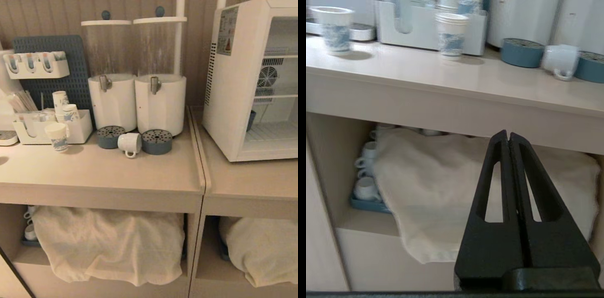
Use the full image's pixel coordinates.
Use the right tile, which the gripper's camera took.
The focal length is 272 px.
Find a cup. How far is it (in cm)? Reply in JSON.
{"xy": [561, 59], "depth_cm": 65.9}
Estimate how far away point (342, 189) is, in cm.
80.8
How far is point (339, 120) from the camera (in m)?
0.73
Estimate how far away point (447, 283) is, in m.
0.92
